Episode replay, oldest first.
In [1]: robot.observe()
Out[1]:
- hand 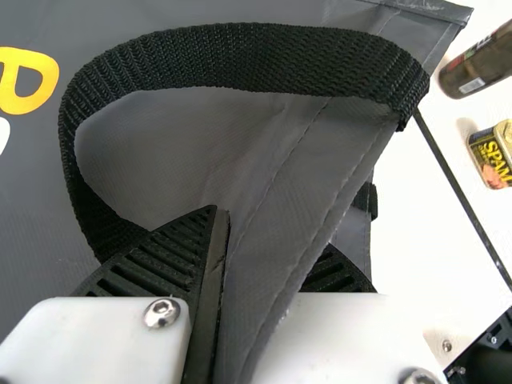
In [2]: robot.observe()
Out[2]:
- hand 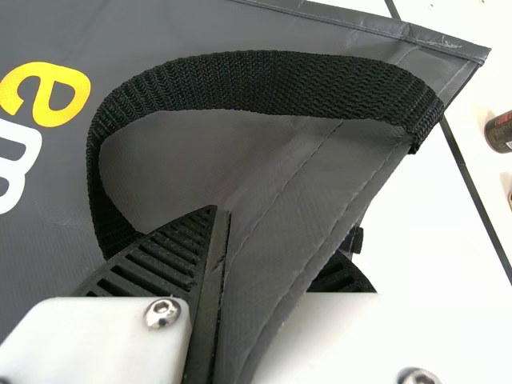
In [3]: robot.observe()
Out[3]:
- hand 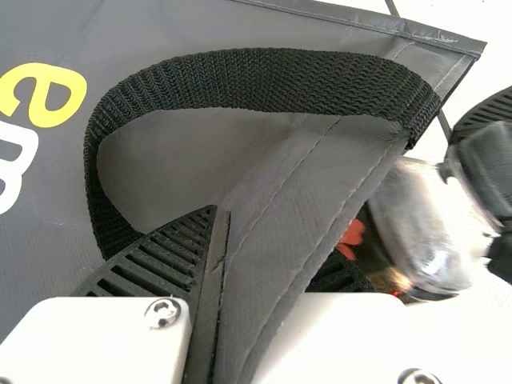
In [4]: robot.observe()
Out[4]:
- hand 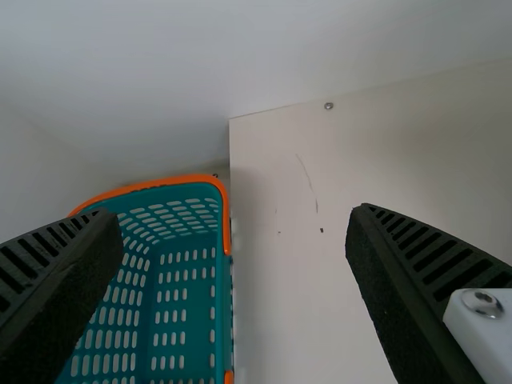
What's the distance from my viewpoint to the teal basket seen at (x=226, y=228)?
Approximately 40.1 cm
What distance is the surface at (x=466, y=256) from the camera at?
Approximately 8.2 cm
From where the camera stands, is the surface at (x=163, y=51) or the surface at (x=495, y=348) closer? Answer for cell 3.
The surface at (x=163, y=51)
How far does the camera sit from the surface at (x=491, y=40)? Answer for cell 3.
Approximately 56.1 cm
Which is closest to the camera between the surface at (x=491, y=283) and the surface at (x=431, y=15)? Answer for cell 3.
The surface at (x=491, y=283)
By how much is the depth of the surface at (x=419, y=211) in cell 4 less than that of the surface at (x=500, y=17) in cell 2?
17.3 cm
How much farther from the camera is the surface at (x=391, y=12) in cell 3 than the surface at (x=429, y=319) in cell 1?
10.2 cm
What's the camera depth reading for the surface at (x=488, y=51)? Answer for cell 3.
Approximately 55.2 cm
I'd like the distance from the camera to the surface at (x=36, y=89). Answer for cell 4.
Approximately 48.1 cm
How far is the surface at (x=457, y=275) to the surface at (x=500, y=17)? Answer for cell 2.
Approximately 50.5 cm
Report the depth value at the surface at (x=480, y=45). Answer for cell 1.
Approximately 42.6 cm
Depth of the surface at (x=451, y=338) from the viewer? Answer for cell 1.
Approximately 40.8 cm
